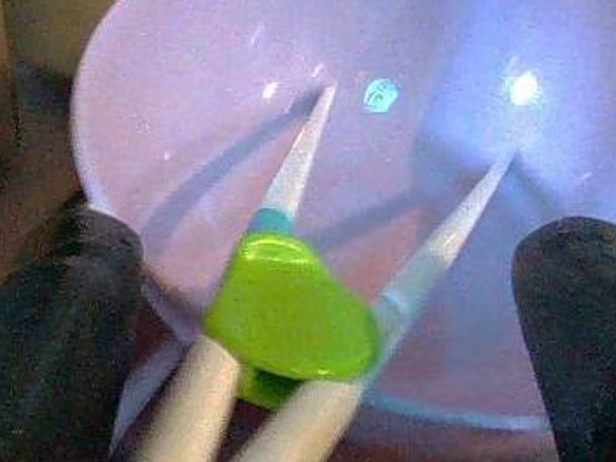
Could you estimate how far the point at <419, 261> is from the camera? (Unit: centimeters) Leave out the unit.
13.5

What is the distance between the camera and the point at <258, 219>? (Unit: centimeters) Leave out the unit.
12.1

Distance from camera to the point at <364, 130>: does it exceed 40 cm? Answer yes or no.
no

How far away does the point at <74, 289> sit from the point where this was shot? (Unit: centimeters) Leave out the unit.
7.7

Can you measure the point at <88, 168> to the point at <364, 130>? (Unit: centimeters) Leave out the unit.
9.4

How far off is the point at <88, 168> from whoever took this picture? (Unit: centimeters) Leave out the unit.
12.3

